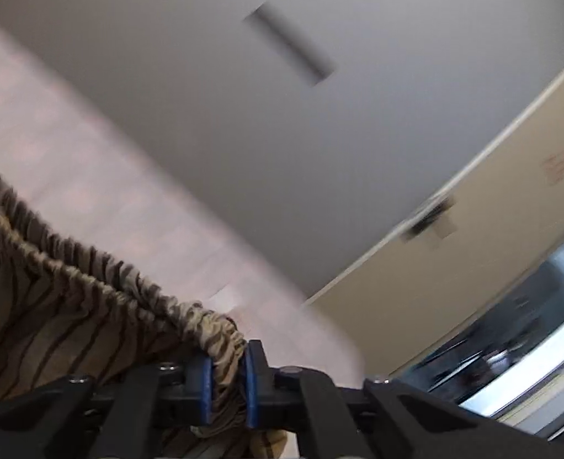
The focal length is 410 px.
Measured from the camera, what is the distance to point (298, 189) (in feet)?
5.77

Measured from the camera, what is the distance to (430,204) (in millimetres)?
1743

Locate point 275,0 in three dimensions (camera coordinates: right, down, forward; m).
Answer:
(-0.005, -0.900, 1.498)

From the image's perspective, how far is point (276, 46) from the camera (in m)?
1.57

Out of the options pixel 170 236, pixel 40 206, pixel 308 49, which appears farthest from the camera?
pixel 308 49

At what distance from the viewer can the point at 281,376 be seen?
102 mm

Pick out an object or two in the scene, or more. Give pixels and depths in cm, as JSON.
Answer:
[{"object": "beige door", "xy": [514, 210], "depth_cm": 171.1}]

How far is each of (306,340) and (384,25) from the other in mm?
1227

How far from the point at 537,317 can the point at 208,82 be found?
3.39 meters

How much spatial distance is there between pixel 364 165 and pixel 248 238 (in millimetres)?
584

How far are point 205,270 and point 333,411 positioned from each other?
2.940ft

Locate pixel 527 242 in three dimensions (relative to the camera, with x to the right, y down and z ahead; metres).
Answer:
(1.161, 0.049, 1.745)

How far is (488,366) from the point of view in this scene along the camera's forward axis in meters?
3.15

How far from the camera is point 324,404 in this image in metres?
0.08

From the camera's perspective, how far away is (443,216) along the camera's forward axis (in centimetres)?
175.1

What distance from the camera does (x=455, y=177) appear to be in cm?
170.6

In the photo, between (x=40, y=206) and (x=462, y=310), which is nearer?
(x=40, y=206)

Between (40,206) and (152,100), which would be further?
(152,100)
